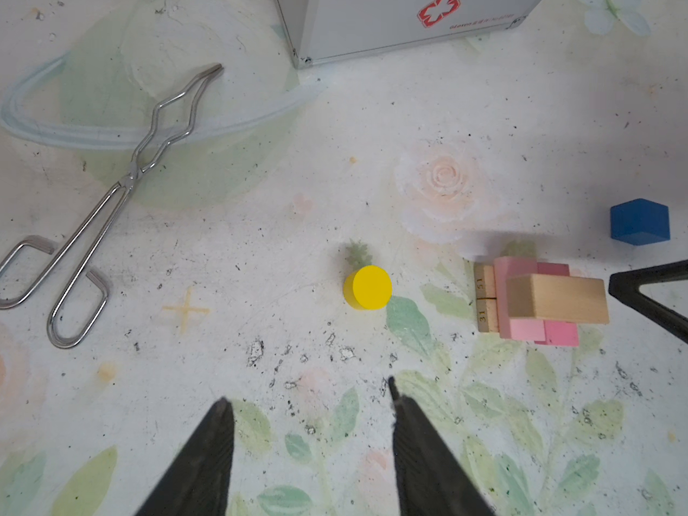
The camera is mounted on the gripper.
After turning this image a quarter turn counterclockwise, is the blue block near (641,222) above or below the yellow cylinder near (367,286)? Answer: above
When the yellow cylinder near (367,286) and the blue block near (641,222) are slid together sideways, which edge of the yellow cylinder near (367,286) makes contact, left or right? Answer: right
With columns numbered from the right edge, is the column shift that would bring the tan notched block near (554,298) to the centre positive or negative? Answer: positive
The tan notched block near (554,298) lands on which side, right or left, if the image is flipped side-to-side? Answer: left
